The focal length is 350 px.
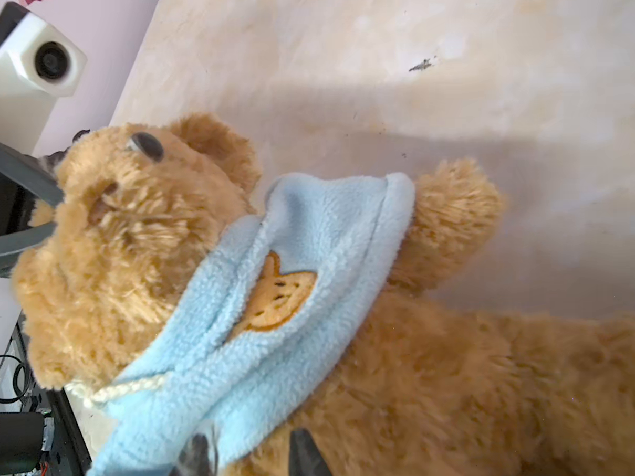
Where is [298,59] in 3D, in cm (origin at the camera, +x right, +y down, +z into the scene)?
(-2.0, -15.0, 32.3)

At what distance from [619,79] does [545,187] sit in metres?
0.052

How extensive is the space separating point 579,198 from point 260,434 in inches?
6.68

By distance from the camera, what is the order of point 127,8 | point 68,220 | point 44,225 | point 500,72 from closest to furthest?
point 68,220 → point 44,225 → point 500,72 → point 127,8

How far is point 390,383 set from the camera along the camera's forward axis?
0.427 feet

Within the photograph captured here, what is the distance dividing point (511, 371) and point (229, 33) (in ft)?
1.364

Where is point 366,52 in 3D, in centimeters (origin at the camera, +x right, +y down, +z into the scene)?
(3.3, -13.0, 28.1)

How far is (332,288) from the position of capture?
0.367 feet

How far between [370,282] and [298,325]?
27 mm

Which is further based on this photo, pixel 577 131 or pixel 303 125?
pixel 303 125

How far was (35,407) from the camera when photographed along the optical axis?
15.86 inches

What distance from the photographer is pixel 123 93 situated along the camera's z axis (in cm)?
56.3

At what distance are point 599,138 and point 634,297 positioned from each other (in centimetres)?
6.8

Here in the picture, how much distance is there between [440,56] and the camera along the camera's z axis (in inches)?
9.65

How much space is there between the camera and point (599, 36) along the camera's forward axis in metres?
0.202

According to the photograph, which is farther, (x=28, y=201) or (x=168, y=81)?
(x=168, y=81)

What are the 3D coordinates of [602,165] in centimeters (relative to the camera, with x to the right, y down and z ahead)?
(12.1, -2.9, 18.5)

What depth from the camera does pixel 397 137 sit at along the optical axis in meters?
0.245

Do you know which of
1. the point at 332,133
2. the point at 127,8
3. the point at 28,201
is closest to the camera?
the point at 28,201

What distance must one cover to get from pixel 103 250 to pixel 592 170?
0.210 m

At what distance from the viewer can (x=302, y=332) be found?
4.33 inches

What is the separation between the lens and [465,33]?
241 mm

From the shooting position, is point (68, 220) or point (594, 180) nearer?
point (68, 220)
